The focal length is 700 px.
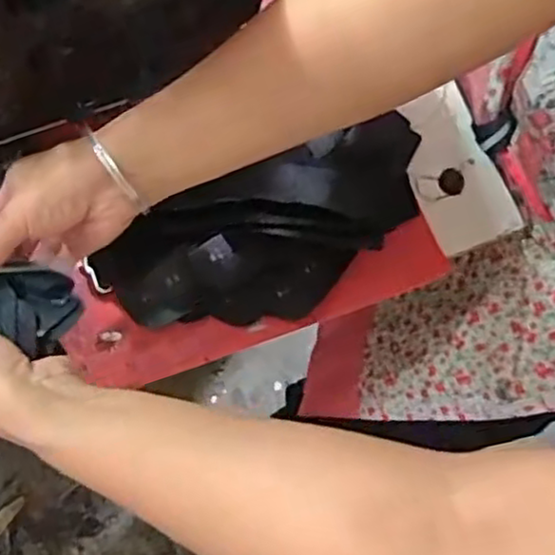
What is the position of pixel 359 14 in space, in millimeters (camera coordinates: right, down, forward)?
(36, -124, 338)

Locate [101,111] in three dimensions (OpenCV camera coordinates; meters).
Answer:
(-0.115, -0.108, 0.436)

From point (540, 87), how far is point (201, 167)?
0.227 m

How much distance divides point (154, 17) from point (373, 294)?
0.257 metres

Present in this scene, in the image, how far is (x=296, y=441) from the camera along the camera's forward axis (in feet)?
1.026

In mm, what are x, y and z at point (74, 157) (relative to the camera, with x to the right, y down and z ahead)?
(-109, -65, 358)

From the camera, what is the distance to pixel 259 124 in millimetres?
359

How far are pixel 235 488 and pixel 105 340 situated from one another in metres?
0.223

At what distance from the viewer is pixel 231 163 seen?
37.5cm

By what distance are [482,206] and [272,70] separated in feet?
0.897

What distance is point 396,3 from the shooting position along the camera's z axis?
0.334 m

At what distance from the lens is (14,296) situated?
395 millimetres

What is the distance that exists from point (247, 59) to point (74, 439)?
0.206m

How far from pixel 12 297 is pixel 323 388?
0.402 meters

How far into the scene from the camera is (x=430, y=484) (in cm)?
28.3

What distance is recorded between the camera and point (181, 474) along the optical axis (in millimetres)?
300

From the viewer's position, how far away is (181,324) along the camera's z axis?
1.628ft

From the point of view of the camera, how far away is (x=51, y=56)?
357 mm
